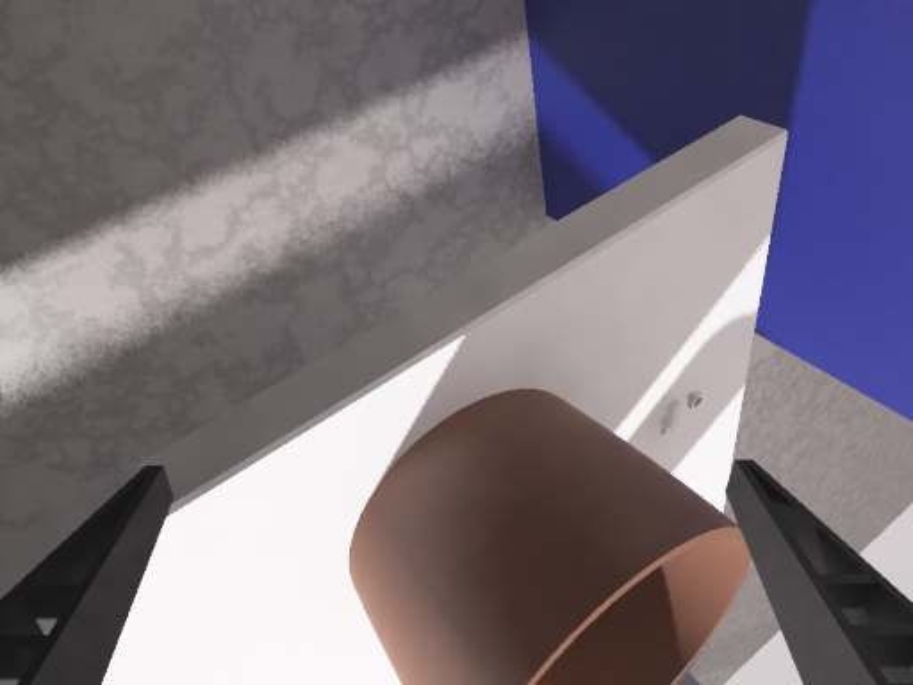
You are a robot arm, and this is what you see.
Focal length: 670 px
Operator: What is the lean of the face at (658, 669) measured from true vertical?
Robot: 0°
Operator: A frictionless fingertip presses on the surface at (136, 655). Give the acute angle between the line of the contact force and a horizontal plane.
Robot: 90°
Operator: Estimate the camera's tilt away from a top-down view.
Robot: 48°
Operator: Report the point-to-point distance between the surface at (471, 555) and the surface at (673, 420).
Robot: 19 cm
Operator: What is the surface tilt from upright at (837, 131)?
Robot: 0°
